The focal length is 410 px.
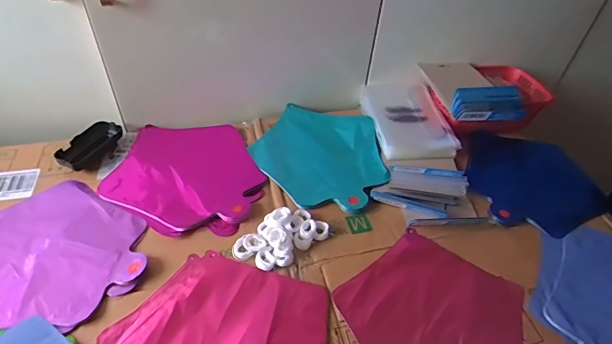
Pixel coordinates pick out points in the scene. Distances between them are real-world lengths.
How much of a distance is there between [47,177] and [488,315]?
2.237 ft

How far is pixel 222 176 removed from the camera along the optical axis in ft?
2.17

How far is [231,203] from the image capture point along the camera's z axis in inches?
24.05

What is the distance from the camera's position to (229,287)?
515 millimetres

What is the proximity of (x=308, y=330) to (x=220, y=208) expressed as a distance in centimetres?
22.1

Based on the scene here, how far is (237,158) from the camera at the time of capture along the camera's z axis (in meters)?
0.70

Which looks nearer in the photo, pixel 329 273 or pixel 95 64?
pixel 329 273

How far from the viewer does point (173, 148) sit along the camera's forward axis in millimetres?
696

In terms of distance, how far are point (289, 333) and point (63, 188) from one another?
0.41 meters

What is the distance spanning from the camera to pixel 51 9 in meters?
0.60

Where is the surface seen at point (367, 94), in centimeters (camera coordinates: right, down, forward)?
(12.4, -15.6, 82.2)

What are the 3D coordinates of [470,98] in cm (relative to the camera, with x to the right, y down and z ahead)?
(30.4, -13.6, 74.9)

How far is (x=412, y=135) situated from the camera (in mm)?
779

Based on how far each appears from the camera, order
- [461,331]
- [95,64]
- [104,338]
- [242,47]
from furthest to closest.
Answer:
[242,47] > [95,64] > [461,331] > [104,338]

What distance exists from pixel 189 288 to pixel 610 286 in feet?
1.98

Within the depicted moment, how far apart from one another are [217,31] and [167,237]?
58.9cm

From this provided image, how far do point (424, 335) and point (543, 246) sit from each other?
0.27 m

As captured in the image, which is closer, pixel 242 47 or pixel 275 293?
pixel 275 293

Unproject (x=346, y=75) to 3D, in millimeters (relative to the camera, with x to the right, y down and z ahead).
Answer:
(99, -235, 985)

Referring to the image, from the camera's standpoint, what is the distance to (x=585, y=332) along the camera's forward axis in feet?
1.74

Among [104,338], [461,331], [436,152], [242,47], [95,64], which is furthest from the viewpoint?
[242,47]

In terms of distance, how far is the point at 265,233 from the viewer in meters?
0.57
